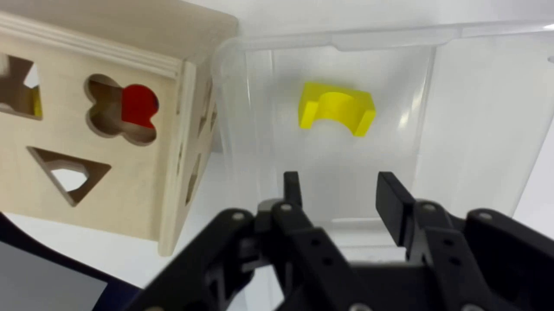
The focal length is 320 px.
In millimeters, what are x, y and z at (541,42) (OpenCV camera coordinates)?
(228, -101, 278)

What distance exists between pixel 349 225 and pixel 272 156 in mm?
135

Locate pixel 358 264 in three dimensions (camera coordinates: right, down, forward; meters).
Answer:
(0.024, 0.033, 0.099)

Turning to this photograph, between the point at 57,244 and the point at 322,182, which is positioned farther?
the point at 57,244

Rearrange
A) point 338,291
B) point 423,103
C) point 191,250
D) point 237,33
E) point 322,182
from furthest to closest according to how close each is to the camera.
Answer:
1. point 322,182
2. point 423,103
3. point 237,33
4. point 191,250
5. point 338,291

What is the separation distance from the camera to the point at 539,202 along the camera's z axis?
37.3 centimetres

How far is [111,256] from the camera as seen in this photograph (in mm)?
429

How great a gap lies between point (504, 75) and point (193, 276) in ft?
1.076

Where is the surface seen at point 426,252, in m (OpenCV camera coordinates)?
(0.044, 0.029, 0.095)

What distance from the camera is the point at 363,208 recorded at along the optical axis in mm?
382

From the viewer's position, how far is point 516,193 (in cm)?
36.8

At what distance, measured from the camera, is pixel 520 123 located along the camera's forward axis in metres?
0.321

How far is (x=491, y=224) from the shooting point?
0.113 meters

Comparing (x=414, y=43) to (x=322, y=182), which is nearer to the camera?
(x=414, y=43)

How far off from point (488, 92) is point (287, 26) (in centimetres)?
20.1

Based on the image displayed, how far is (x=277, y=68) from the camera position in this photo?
294 mm

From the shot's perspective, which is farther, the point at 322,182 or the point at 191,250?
the point at 322,182

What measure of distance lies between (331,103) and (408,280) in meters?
0.232

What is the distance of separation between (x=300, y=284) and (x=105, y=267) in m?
0.435

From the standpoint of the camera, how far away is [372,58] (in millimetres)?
288

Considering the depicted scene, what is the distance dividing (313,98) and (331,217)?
166mm

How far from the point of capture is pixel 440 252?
9.3cm

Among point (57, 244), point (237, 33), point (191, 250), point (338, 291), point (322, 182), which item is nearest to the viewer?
point (338, 291)
